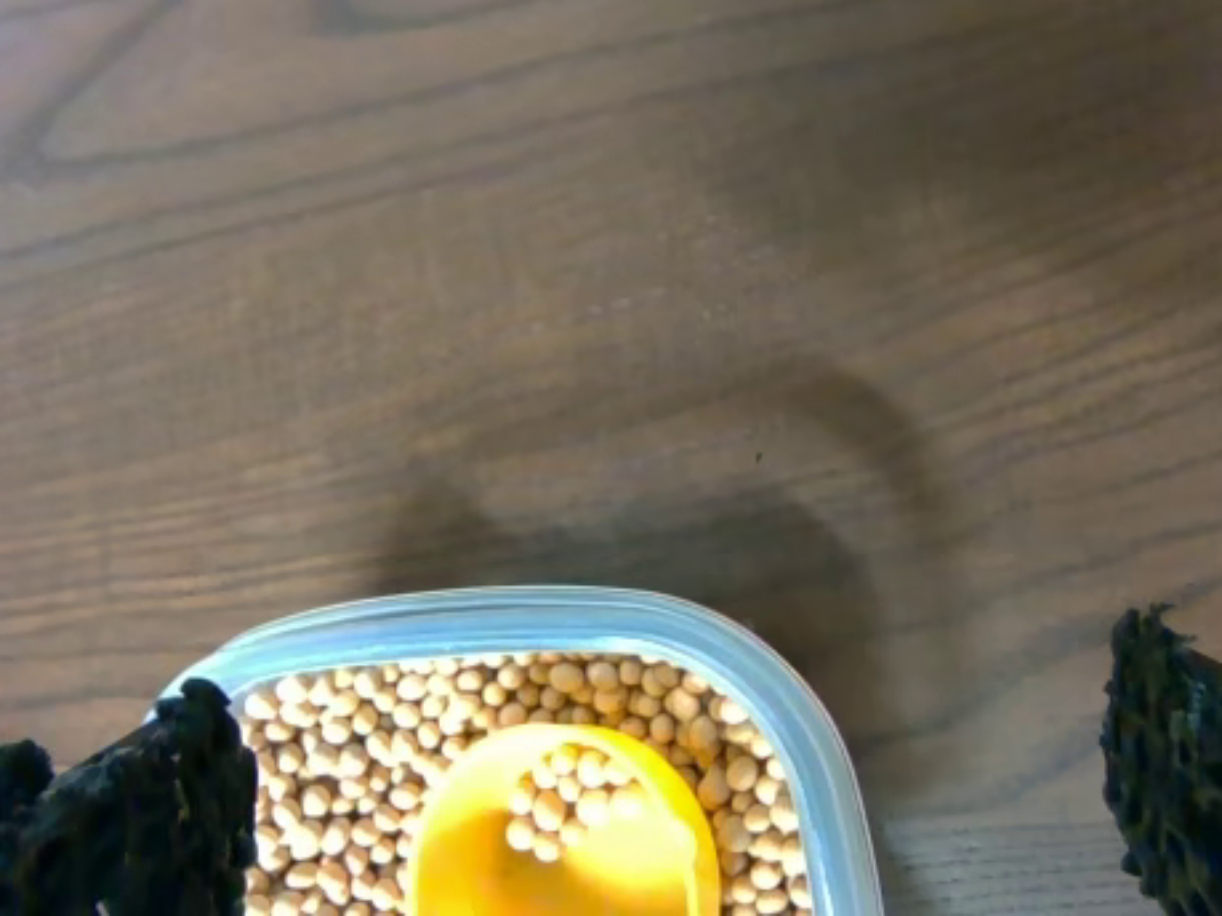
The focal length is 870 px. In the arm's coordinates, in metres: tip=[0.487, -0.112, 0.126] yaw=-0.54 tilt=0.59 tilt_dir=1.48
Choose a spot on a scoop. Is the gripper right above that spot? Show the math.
Scoop: pixel (560, 824)
Where the gripper would land: (744, 656)
Offset right in the picture ≈ -0.046 m
Offset up in the picture ≈ -0.043 m
Picture right, in the arm's axes = (cos(yaw), sin(yaw)) = (cos(-0.54), sin(-0.54)) = (0.858, -0.514)
Picture up, in the arm's axes = (-sin(yaw), cos(yaw)) = (0.514, 0.858)
Move = offset right * picture right + offset up * picture up = -0.046 * (0.858, -0.514) + (-0.043) * (0.514, 0.858) = (-0.062, -0.013) m
New position = tip + move = (0.487, -0.112) + (-0.062, -0.013) = (0.425, -0.125) m
Length of the move = sqrt((-0.062)^2 + (-0.013)^2) = 0.063 m
Lined up (within 0.02 m)? 0.063 >= 0.02, so no
